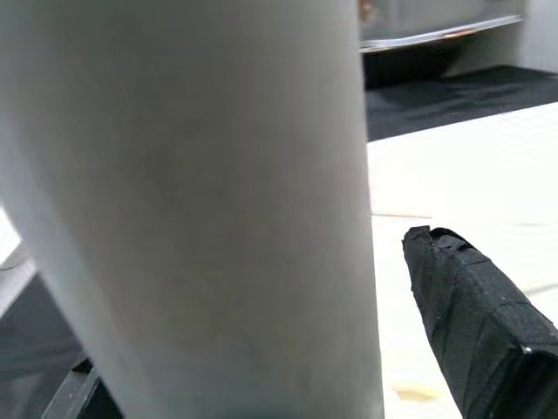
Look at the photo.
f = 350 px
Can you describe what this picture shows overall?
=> A large, smooth grey object fills much of the left and middle of the view, very close to the camera. A black gripper finger reaches in from the lower right over a pale surface. Black material and part of a shiny object can be seen in the background at the top right.
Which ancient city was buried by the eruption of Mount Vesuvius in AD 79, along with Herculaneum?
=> Pompeii was buried by that eruption.
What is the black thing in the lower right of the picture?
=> It looks like a gripper finger wrapped in black tape.
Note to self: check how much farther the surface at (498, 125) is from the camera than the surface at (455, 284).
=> 28.0 cm
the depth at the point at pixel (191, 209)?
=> 4.9 cm
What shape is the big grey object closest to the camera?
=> It looks roughly like a cylinder or cup that narrows toward the bottom.
